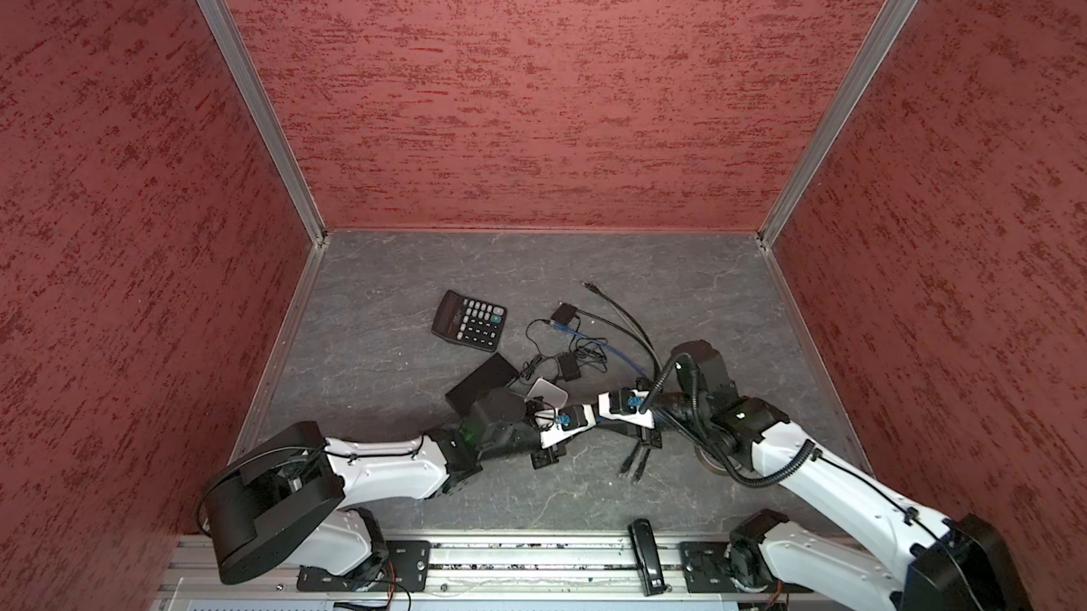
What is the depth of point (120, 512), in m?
0.659
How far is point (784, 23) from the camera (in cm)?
87.1
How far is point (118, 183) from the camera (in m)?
0.655
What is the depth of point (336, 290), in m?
1.114
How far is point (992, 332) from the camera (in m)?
0.677
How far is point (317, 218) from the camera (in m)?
1.228
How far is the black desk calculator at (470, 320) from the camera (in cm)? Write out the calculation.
Endpoints: (462, 345), (477, 296)
True size ~ 11.9 cm
Size in pixels = sqrt((477 - 462)**2 + (345 - 296)**2) = 51 px
Focal length ~ 470 px
Depth = focal length * true size / size in pixels = 470 * 11.9 / 51 = 109.7 cm
